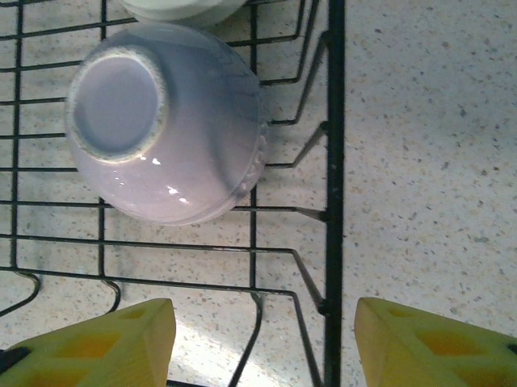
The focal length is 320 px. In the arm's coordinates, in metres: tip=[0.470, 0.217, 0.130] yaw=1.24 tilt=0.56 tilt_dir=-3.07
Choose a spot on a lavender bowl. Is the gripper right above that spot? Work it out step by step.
Lavender bowl: at (161, 120)
Spot straight below the gripper: (306, 258)
Offset right in the image ≈ -0.049 m
Offset up in the image ≈ 0.069 m
Image right, in the arm's axes = (cos(yaw), sin(yaw)) = (cos(1.24), sin(1.24)) = (0.325, 0.946)
Image up, in the arm's axes = (-sin(yaw), cos(yaw)) = (-0.946, 0.325)
Move = offset right × image right + offset up × image up = -0.049 × (0.325, 0.946) + 0.069 × (-0.946, 0.325) = (-0.081, -0.024) m
New position = tip + move = (0.470, 0.217) + (-0.081, -0.024) = (0.389, 0.193) m
Distance to move = √((-0.081)² + (-0.024)²) = 0.084 m
Lined up (within 0.02 m)? 0.084 ≥ 0.02, so no
